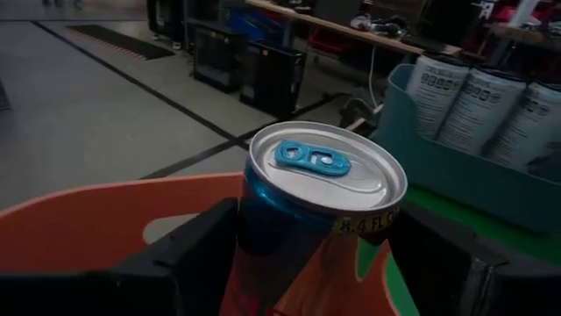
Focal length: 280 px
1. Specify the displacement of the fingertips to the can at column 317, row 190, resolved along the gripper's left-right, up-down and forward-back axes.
0.1 centimeters right, 1.8 centimeters up, 1.9 centimeters back.
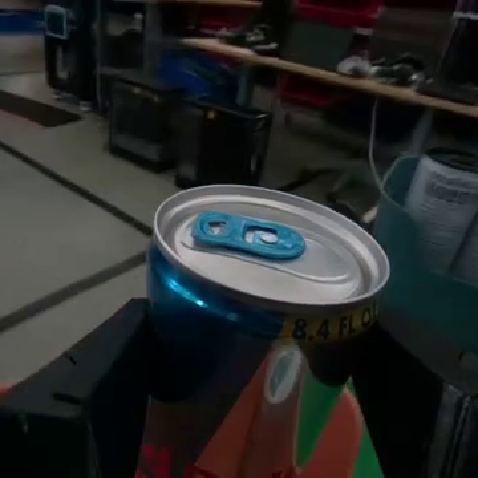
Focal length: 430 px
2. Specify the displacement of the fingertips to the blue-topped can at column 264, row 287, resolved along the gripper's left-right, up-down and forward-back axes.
0.2 centimeters right, 2.0 centimeters up, 2.3 centimeters back.
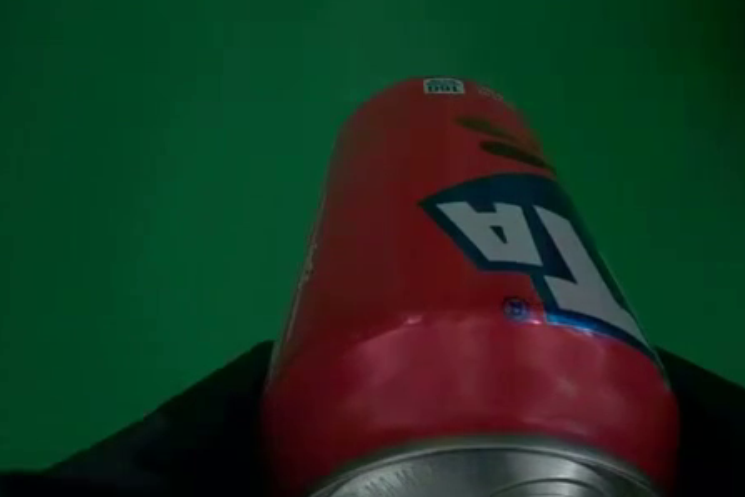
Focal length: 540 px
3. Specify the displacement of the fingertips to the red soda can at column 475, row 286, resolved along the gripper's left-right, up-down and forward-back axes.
0.1 centimeters right, 2.8 centimeters up, 2.8 centimeters back.
